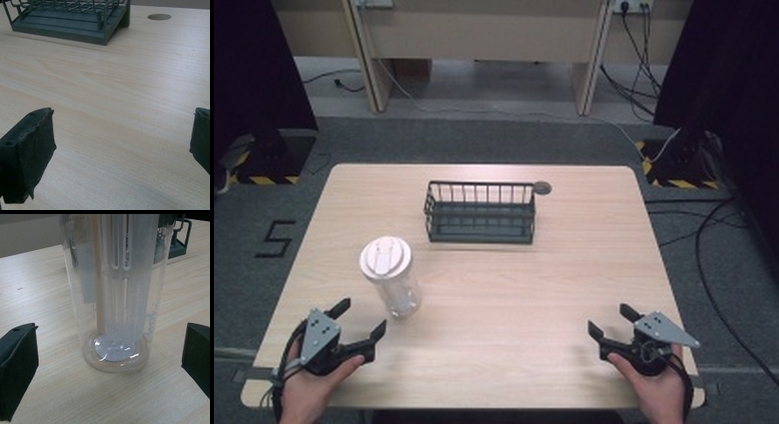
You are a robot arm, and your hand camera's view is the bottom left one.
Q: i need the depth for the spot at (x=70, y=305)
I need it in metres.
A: I'd say 0.27 metres.
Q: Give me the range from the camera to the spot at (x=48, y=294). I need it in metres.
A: Looks like 0.30 metres.
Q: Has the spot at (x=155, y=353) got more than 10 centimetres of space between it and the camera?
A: yes
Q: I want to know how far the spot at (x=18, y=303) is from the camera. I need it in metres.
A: Roughly 0.28 metres from the viewpoint.
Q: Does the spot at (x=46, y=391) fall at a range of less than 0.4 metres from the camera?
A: yes
